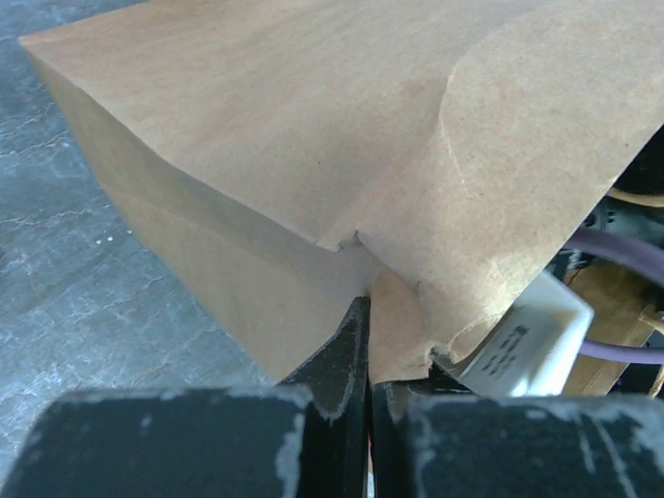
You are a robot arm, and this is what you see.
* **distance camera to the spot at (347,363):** 9.1 cm
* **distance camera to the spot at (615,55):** 10.9 cm
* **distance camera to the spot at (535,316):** 12.5 cm
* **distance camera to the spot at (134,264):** 34.1 cm
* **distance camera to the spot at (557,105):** 10.6 cm
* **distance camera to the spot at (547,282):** 12.7 cm
